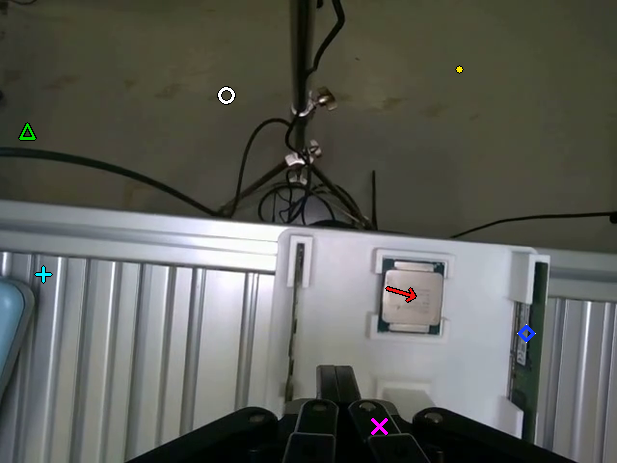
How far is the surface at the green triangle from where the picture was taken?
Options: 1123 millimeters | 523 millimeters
1123 millimeters
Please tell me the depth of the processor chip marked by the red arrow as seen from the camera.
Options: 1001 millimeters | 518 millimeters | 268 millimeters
268 millimeters
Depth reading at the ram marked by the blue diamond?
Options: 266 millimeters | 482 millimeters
266 millimeters
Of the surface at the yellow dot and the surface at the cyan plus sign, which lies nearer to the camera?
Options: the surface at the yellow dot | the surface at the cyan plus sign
the surface at the cyan plus sign
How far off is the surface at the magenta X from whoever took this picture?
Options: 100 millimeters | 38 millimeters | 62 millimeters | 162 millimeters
100 millimeters
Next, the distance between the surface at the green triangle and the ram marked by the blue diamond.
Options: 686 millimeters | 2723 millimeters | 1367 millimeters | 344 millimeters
1367 millimeters
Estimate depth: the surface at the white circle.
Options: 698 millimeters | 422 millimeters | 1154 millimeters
1154 millimeters
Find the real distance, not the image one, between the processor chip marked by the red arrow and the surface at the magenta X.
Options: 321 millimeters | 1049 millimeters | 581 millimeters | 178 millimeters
178 millimeters
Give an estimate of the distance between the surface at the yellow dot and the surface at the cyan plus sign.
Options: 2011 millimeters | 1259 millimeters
1259 millimeters
